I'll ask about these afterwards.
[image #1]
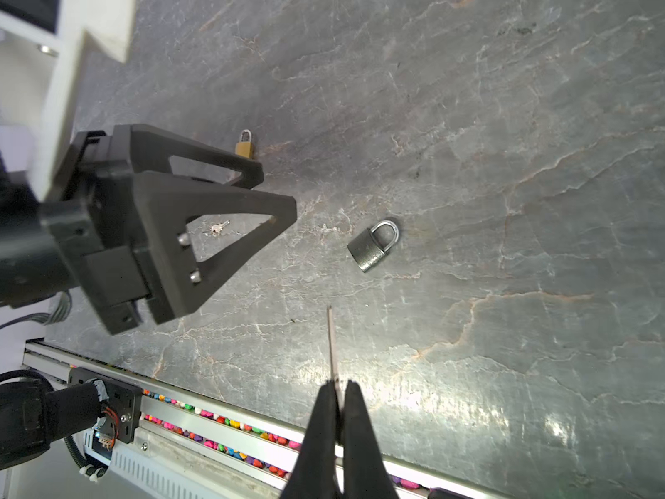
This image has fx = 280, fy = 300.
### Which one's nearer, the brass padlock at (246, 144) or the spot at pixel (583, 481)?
The spot at pixel (583, 481).

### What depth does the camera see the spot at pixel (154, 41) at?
50.5 cm.

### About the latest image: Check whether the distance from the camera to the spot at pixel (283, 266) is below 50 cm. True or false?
True.

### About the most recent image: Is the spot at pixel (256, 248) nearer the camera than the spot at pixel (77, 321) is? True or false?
True.

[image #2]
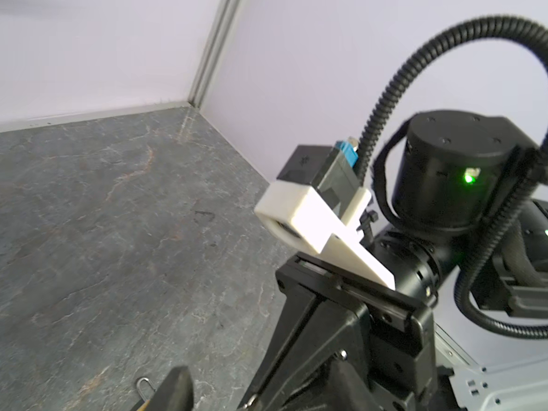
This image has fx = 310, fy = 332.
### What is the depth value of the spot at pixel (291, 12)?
68.6 cm.

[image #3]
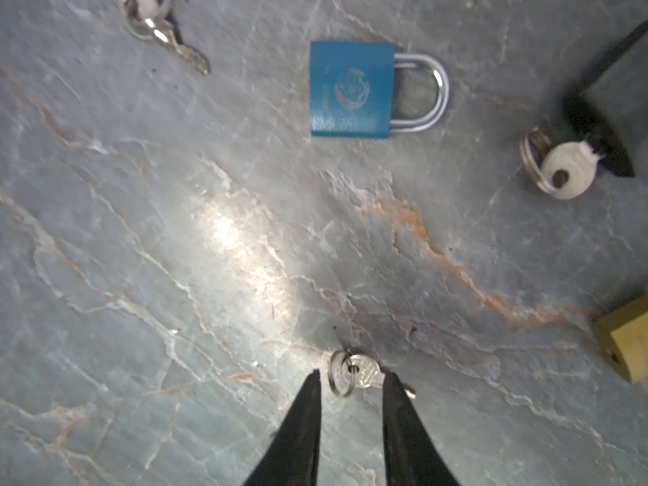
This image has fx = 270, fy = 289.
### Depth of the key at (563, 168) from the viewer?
8.0 cm.

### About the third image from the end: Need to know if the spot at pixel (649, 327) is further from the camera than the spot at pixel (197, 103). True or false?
False.

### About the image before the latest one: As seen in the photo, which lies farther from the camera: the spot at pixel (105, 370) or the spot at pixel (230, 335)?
The spot at pixel (230, 335).

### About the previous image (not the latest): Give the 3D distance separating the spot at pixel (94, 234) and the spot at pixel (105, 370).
19.1 cm.

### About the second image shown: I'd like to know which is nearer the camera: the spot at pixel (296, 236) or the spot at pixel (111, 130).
The spot at pixel (296, 236).

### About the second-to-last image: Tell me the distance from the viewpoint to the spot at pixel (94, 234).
46.2 cm.

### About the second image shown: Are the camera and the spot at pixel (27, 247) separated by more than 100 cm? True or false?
False.

